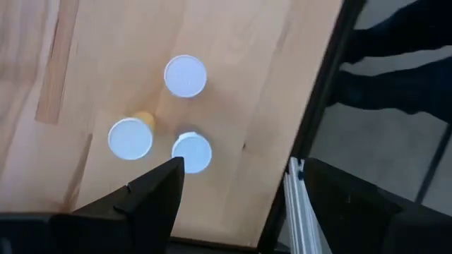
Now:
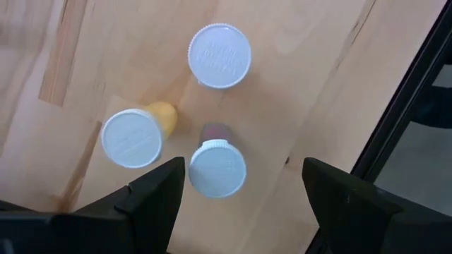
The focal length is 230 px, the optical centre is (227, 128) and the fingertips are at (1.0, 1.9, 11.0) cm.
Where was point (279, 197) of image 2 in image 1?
[242, 175]
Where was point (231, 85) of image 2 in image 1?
[195, 94]
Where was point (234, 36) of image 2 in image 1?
[193, 63]
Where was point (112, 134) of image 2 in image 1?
[117, 137]
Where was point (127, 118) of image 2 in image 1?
[126, 124]
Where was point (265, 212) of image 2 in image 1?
[232, 189]
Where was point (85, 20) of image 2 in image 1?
[71, 55]
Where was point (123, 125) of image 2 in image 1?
[124, 129]
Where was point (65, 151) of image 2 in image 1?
[62, 161]
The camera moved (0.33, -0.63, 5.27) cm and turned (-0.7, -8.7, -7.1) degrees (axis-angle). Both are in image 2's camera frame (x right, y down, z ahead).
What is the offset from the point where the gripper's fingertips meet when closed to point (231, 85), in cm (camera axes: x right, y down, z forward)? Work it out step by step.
In image 1: (195, 94)
Lens distortion: small
With the camera's turn undone = (195, 94) rotated by (0.7, 8.7, 7.1) degrees = (235, 90)
Disparity in y = 90 − 85 = 5 px, too small to triangulate
Depth by eye ≈ 10.2 cm
Right of the camera = (x − centre x) × depth ÷ focal length = (231 − 227) × 10.2 ÷ 230 = 0.2 cm
Down from the camera = (y − centre y) × depth ÷ focal length = (85 − 128) × 10.2 ÷ 230 = -1.9 cm
Offset = (right, down, depth) − fingertips = (0.2, -1.9, 10.2) − (1.0, 1.9, 11.0) = (-0.8, -3.8, -0.8) cm
Between the fingers? no
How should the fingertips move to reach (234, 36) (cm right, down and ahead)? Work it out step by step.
In image 1: (193, 63)
Lens distortion: small
With the camera's turn undone = (193, 63) rotated by (0.7, 8.7, 7.1) degrees = (236, 59)
Disparity in y = 59 − 36 = 23 px
Pixels from centre = 59 − 128 = -69 px
Depth = (focal length × move down − pixels from centre × move ahead) ÷ disparity = (230 × (-0.63) − (-69) × 5.27) ÷ 23 = (-144.9 − (-363.63)) ÷ 23 = 218.73 ÷ 23 = 9.5 cm
Right of the camera = (x − centre x) × depth ÷ focal length = (234 − 227) × 9.5 ÷ 230 = 0.3 cm
Down from the camera = (y − centre y) × depth ÷ focal length = (36 − 128) × 9.5 ÷ 230 = -3.8 cm
Offset = (right, down, depth) − fingertips = (0.3, -3.8, 9.5) − (1.0, 1.9, 11.0) = (-0.7, -5.7, -1.5) cm
Between the fingers? no
